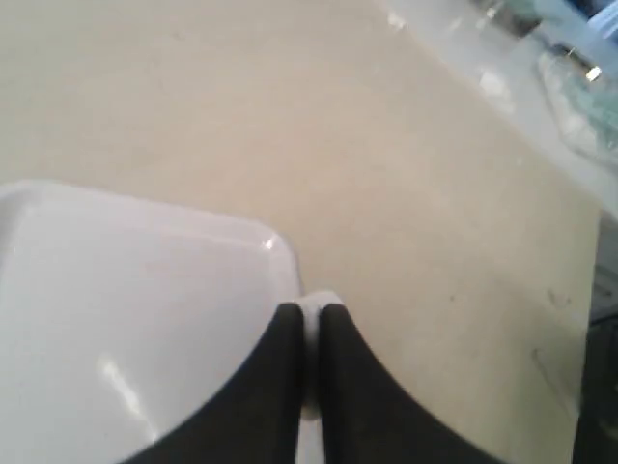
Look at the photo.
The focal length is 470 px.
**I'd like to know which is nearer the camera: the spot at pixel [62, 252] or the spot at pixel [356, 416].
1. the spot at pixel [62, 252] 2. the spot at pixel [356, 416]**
2. the spot at pixel [356, 416]

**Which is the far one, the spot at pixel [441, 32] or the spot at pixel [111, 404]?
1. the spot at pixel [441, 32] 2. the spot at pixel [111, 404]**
1. the spot at pixel [441, 32]

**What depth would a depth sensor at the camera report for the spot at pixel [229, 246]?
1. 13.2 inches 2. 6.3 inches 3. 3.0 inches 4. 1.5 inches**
1. 13.2 inches

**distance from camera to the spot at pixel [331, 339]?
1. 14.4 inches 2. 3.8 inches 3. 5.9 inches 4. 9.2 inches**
2. 3.8 inches

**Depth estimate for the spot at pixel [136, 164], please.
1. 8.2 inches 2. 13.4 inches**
2. 13.4 inches

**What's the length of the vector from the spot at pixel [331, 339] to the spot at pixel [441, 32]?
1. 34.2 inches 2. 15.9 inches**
1. 34.2 inches

